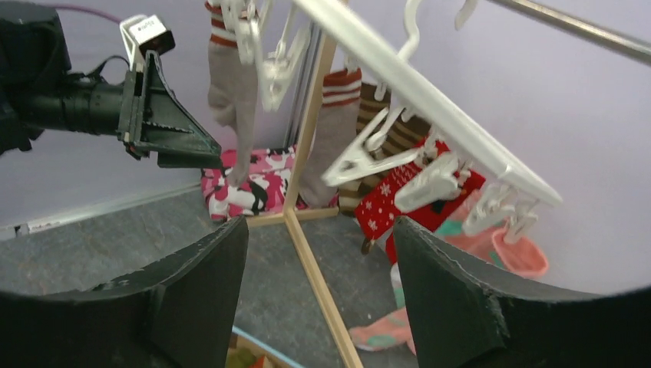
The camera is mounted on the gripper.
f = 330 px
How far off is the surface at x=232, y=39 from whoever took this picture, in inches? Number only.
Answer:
16.6
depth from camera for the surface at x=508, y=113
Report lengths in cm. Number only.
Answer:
54.1
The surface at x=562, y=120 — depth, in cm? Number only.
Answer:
48.9
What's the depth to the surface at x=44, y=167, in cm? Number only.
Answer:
62.9
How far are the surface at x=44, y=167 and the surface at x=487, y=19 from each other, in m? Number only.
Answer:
0.840
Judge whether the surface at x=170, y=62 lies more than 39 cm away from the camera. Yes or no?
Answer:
Yes.
